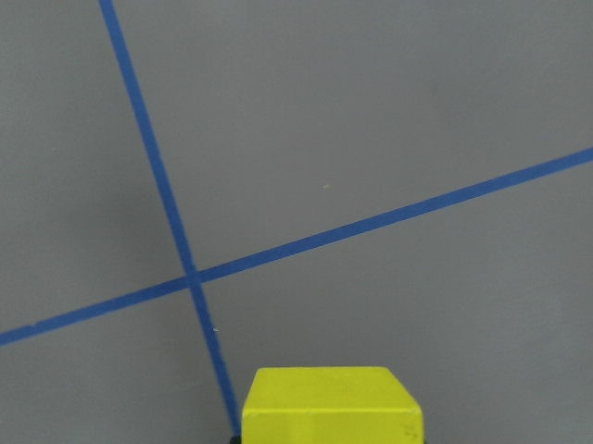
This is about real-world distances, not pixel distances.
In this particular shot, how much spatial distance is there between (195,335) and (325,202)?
0.480 ft

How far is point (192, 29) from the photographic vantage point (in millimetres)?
328

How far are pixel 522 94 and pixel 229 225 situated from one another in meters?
0.248

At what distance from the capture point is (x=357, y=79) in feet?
1.084

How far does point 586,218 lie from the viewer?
13.22 inches

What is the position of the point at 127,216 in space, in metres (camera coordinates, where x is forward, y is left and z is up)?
(0.335, 0.132, 0.005)

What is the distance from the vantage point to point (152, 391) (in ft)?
1.118

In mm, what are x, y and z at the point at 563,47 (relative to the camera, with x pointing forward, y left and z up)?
(330, -206, 136)

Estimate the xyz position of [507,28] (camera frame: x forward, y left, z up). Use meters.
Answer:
(0.329, -0.162, 0.150)

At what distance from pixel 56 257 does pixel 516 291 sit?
0.362 m

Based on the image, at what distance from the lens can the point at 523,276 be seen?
0.338 m

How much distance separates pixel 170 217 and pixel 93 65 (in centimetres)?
13.1

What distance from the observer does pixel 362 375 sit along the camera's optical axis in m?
0.146

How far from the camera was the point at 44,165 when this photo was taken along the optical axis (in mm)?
334

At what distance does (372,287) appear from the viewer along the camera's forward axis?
33.8cm

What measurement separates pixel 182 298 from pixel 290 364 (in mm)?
101

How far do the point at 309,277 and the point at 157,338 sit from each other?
5.06 inches

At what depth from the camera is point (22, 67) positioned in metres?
0.330
